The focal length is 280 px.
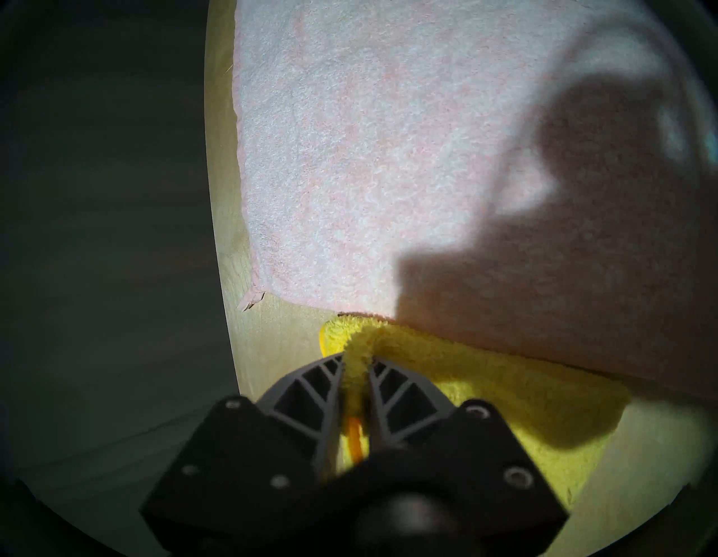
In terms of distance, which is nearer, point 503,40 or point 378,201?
point 503,40

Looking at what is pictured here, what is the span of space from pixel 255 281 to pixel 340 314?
11.0 cm

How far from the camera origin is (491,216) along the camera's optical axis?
0.349ft

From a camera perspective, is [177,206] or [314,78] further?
[177,206]

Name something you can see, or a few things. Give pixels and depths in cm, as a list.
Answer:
- pink towel (388, 155): 13.3 cm

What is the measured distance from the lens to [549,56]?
7.8cm

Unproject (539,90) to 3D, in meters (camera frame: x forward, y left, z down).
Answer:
(0.084, -0.067, -0.067)

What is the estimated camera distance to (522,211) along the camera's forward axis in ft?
0.322

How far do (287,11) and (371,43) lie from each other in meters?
0.097

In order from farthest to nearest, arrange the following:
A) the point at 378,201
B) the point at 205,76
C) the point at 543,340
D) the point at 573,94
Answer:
the point at 205,76 → the point at 378,201 → the point at 543,340 → the point at 573,94

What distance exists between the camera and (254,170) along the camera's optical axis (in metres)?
0.223

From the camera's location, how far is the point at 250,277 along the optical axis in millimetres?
273

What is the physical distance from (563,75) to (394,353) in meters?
0.136

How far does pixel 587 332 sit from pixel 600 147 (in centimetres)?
6.6

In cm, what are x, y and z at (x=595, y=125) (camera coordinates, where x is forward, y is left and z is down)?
(7.5, -8.1, -5.1)

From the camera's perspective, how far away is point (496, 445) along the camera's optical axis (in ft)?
0.199

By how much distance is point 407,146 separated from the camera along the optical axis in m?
0.125

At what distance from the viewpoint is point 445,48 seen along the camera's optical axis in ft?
0.335
